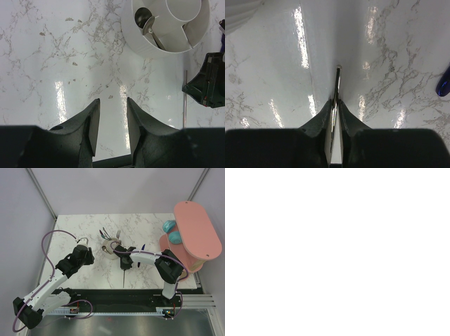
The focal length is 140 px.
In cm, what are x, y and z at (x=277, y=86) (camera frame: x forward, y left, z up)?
(14.1, 6.1, -0.2)

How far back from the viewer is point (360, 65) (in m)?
0.12

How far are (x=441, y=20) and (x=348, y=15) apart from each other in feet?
0.22

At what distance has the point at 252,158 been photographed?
1.19 inches

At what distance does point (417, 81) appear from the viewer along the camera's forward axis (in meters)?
0.13

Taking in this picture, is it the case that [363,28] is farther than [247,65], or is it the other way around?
[247,65]

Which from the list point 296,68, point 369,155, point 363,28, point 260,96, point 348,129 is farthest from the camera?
point 260,96

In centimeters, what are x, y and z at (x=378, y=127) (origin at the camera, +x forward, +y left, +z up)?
(17.3, -5.3, -5.5)

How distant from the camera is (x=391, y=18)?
0.10m

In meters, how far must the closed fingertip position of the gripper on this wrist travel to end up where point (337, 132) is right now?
0.05

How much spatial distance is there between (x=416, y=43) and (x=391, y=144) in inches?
4.16

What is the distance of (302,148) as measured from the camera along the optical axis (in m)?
0.04

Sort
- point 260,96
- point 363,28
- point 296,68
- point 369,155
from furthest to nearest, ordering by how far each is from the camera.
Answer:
1. point 260,96
2. point 296,68
3. point 363,28
4. point 369,155

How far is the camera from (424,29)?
0.10m

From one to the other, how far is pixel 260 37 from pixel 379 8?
0.10 metres

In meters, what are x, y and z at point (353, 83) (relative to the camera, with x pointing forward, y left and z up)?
(0.135, -0.016, 0.001)

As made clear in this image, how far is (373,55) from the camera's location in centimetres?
11.8

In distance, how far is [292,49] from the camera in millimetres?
118

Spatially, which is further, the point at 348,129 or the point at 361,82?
the point at 361,82

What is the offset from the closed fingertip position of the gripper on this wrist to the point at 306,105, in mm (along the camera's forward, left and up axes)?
(7, 33, -4)

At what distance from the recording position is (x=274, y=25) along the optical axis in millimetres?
107

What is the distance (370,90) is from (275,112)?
0.11 meters

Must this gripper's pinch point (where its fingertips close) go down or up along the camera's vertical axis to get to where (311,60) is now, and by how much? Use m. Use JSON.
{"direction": "up", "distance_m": 0.042}

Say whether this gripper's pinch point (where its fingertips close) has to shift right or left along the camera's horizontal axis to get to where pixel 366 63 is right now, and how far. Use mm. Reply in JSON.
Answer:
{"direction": "right", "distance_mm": 28}

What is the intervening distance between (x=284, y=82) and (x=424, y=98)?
146 mm

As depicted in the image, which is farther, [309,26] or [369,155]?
[309,26]

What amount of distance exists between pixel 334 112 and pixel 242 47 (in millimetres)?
109
